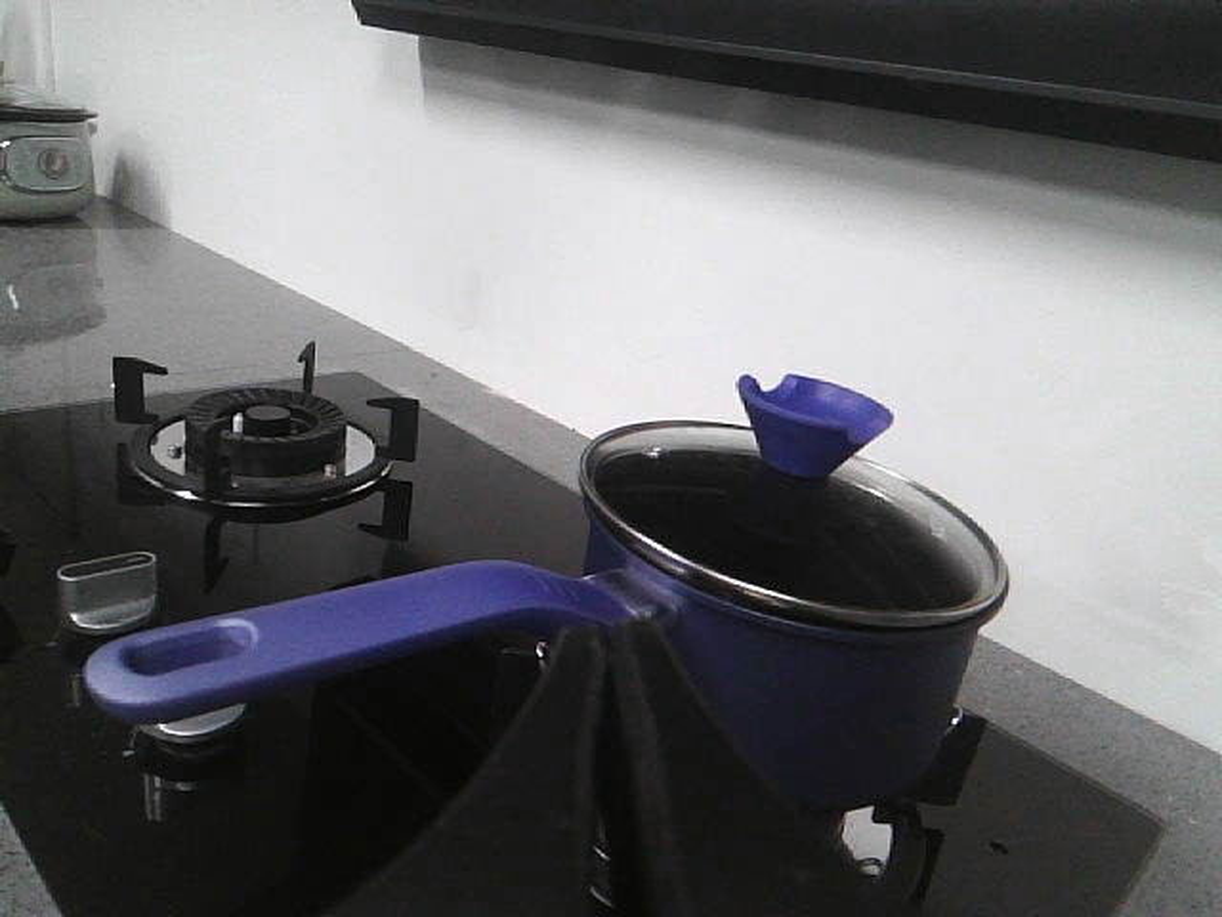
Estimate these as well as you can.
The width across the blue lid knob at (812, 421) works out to 52 millimeters.
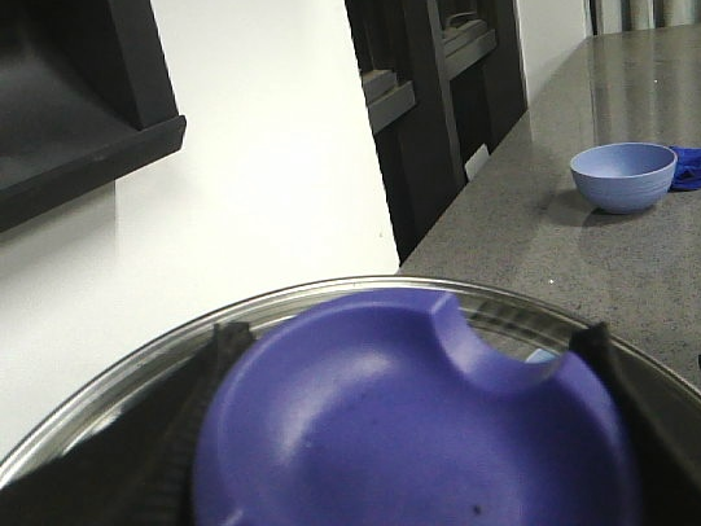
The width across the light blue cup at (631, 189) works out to 132 millimeters.
